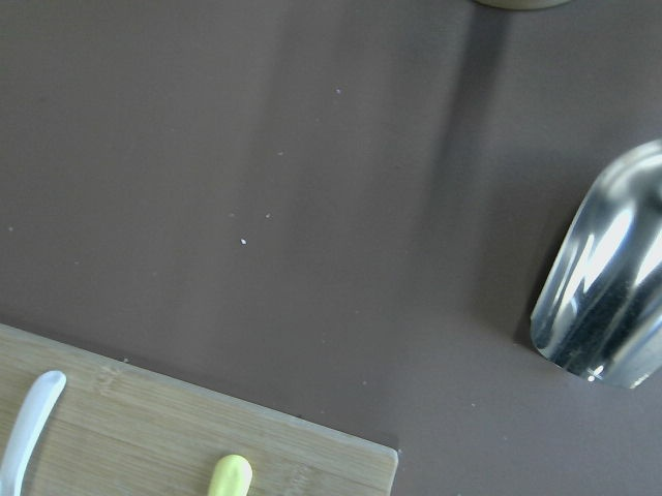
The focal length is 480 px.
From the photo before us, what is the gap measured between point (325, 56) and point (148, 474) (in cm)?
29.3

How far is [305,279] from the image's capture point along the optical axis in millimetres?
313

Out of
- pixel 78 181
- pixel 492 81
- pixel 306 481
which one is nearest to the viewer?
pixel 306 481

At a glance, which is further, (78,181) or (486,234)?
(78,181)

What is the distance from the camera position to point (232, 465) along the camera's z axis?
11.15 inches

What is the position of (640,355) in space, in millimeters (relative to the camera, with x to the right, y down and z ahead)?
(174, 62, 269)

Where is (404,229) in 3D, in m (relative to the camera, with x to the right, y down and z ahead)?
(0.047, -0.011, 0.309)

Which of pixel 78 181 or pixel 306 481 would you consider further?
pixel 78 181

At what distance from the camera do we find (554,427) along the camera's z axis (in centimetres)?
29.0

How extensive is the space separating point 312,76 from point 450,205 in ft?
0.42

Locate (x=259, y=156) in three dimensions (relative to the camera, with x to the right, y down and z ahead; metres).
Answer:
(-0.049, -0.061, 0.323)

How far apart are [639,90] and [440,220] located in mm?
151

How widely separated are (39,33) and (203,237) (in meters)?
0.20

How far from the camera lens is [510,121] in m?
0.31

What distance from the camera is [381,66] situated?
0.32 m

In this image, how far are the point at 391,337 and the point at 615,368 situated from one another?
0.423 ft

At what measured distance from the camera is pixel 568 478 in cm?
28.7

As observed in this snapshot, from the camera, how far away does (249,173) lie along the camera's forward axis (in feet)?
1.06

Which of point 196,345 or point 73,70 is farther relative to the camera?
point 73,70

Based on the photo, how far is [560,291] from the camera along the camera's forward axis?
0.28 meters

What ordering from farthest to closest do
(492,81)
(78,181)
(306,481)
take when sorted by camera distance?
(78,181) > (492,81) > (306,481)

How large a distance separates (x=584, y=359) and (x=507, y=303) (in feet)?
0.17

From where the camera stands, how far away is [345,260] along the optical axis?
1.021 feet
